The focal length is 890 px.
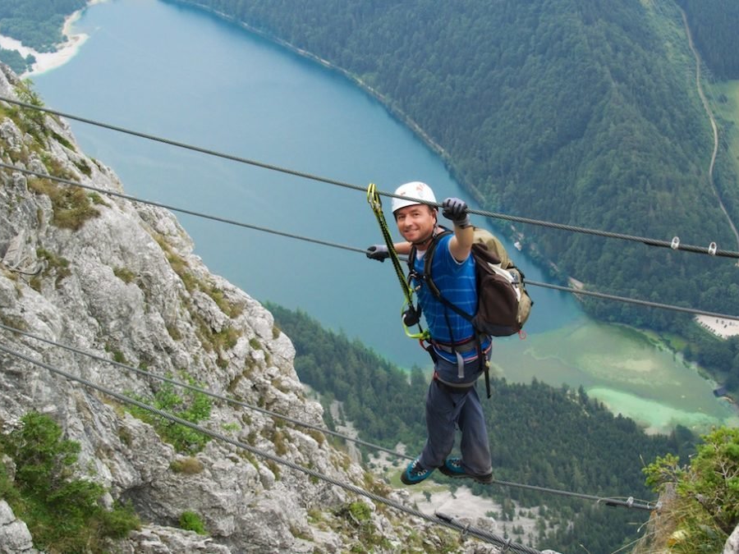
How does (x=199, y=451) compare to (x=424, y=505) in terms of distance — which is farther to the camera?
(x=424, y=505)

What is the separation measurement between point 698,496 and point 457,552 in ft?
25.3

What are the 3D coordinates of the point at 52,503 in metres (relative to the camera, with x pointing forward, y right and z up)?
(9.18, -3.25, -2.33)

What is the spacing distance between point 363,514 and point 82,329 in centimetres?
563

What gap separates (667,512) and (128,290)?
829cm

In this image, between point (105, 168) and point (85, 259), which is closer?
point (85, 259)

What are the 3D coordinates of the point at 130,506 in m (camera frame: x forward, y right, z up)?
(10.80, -2.88, -2.78)

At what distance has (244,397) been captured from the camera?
15662mm

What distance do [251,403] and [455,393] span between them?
870cm

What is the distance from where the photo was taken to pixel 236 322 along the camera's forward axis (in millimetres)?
16748

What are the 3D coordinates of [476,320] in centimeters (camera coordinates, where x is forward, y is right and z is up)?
(672, 81, -33)

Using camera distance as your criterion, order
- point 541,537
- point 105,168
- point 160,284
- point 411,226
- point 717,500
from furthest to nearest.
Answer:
point 541,537 > point 105,168 > point 160,284 > point 717,500 > point 411,226

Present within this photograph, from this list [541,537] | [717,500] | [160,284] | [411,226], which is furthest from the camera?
[541,537]

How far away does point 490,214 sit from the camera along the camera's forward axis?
22.4ft

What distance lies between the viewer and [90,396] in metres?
10.8

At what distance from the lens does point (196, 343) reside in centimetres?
1471

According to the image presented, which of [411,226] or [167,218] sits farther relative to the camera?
[167,218]

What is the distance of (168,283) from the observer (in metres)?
14.3

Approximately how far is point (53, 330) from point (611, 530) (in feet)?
222

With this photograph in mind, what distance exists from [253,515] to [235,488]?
17.9 inches

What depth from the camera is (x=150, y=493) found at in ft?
37.6

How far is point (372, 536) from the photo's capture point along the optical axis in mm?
14648

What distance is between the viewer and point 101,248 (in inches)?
516
